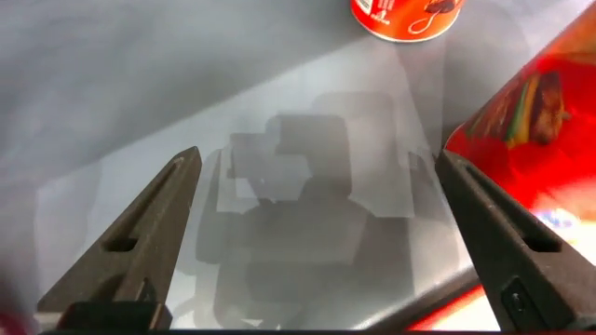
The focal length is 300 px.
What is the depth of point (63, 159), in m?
0.162
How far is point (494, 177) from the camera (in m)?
0.114
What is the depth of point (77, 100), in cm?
17.5
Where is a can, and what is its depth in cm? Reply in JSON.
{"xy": [402, 20], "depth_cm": 16.1}
